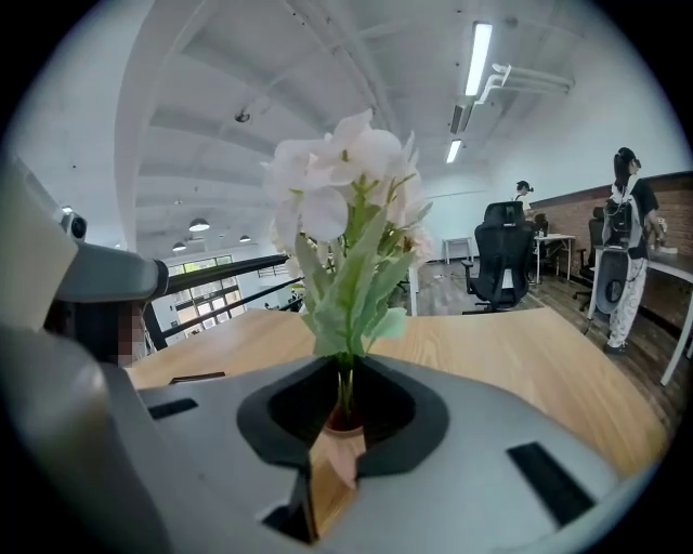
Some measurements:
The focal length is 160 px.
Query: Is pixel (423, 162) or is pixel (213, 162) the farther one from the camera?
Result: pixel (423, 162)
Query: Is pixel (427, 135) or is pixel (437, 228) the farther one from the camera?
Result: pixel (437, 228)
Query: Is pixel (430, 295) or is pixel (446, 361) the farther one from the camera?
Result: pixel (430, 295)
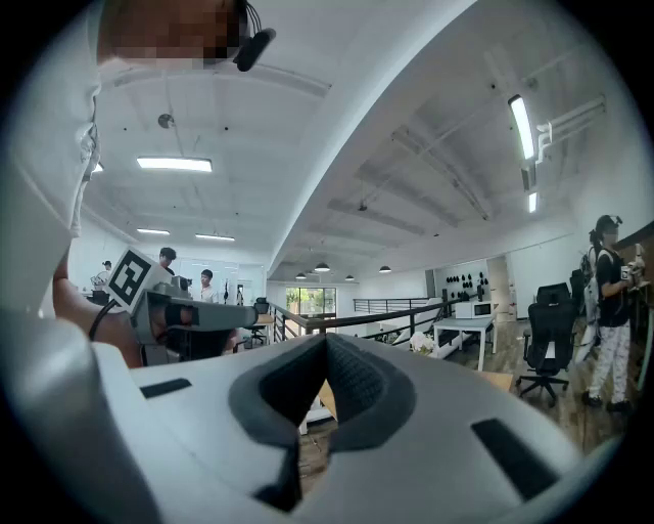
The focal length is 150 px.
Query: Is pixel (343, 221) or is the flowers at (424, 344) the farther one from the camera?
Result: pixel (343, 221)
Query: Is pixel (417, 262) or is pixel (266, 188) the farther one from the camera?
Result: pixel (417, 262)
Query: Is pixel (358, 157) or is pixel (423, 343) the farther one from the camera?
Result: pixel (358, 157)
